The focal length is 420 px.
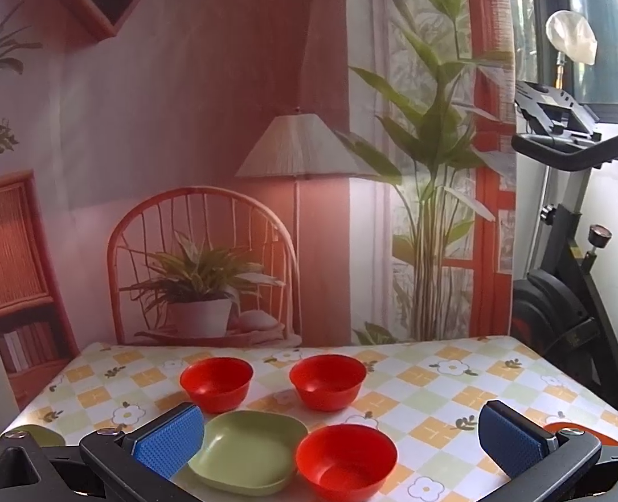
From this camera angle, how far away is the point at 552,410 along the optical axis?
544 mm

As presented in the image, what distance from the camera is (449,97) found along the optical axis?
839 mm

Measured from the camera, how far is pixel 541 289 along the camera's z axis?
37.39 inches

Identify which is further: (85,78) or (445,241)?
(445,241)

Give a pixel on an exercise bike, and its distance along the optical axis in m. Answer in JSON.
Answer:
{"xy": [577, 278], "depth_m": 0.831}

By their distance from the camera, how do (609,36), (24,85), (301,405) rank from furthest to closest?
(609,36) → (24,85) → (301,405)

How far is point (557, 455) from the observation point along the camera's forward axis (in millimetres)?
69

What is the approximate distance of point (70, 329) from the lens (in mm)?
878

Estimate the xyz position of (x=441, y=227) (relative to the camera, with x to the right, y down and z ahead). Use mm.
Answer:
(289, -55, 904)

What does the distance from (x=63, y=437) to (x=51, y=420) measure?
0.064 meters

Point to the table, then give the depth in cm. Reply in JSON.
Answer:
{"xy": [475, 391], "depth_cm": 62.1}

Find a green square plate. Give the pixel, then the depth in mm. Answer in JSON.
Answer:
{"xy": [245, 452], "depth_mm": 517}

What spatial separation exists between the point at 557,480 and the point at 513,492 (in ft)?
0.034

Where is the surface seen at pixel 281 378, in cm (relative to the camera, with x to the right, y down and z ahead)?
(-4.9, 21.8, 71.0)

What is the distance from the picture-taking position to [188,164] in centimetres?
80.9

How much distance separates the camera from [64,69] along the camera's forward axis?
711mm

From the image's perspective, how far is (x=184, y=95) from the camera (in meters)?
0.771

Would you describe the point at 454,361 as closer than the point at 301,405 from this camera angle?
No

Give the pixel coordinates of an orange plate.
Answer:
(605, 439)

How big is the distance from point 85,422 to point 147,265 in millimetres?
369

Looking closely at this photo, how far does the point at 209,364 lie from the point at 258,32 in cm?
62.6
